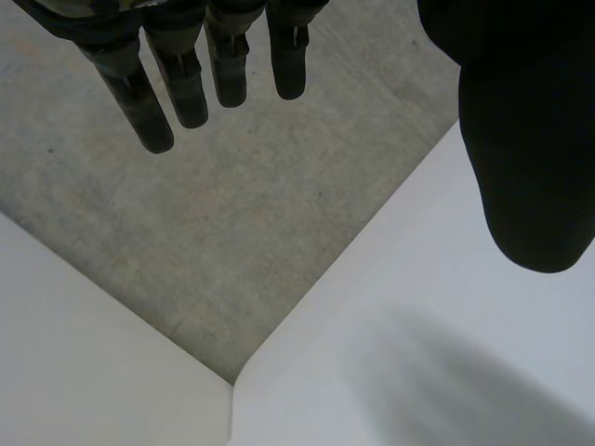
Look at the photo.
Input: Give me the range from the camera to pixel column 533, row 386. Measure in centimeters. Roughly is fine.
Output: Roughly 22 centimeters.
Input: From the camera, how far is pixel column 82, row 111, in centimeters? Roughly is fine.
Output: Around 57 centimeters.
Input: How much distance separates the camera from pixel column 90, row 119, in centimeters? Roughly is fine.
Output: 57 centimeters or so.
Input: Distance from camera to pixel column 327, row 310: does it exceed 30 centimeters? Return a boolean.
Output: true
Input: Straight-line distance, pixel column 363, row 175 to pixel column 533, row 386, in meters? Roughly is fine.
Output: Somewhere around 0.47 meters.
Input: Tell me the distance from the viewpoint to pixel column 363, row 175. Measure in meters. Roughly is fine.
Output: Close to 0.65 meters.
